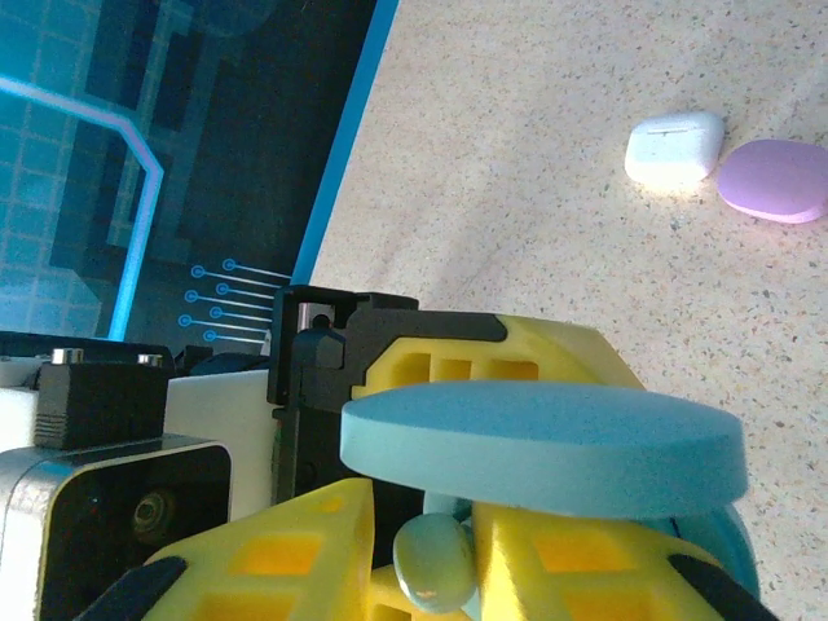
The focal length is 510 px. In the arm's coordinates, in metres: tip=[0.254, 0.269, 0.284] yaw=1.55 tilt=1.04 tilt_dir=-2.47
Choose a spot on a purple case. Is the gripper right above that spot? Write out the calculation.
Purple case: pixel (775, 181)
Where the gripper would land: (459, 500)
Error right in the picture ≈ 0.021 m
Error up in the picture ≈ 0.151 m
Picture right, in the arm's axes = (cos(yaw), sin(yaw)) = (cos(1.55), sin(1.55)) = (0.021, 1.000)
Picture up, in the arm's axes = (-sin(yaw), cos(yaw)) = (-1.000, 0.021)
Move = error right × picture right + error up × picture up = 0.021 × (0.021, 1.000) + 0.151 × (-1.000, 0.021) = (-0.151, 0.024) m
Goal = tip + move = (0.254, 0.269) + (-0.151, 0.024) = (0.103, 0.293) m
Length of the move = √((-0.151)² + 0.024²) = 0.153 m
Lined up (within 0.02 m)? 0.153 ≥ 0.02, so no
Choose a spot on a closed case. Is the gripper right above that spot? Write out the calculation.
Closed case: pixel (673, 148)
Where the gripper would land: (459, 500)
Error right in the picture ≈ -0.028 m (as if seen from straight overhead; perspective puts the point's pixel right of the landing spot)
Error up in the picture ≈ 0.197 m
Picture right, in the arm's axes = (cos(yaw), sin(yaw)) = (cos(1.55), sin(1.55)) = (0.021, 1.000)
Picture up, in the arm's axes = (-sin(yaw), cos(yaw)) = (-1.000, 0.021)
Move = error right × picture right + error up × picture up = -0.028 × (0.021, 1.000) + 0.197 × (-1.000, 0.021) = (-0.198, -0.024) m
Goal = tip + move = (0.254, 0.269) + (-0.198, -0.024) = (0.056, 0.245) m
Length of the move = √((-0.198)² + (-0.024)²) = 0.199 m
Lined up (within 0.02 m)? 0.199 ≥ 0.02, so no
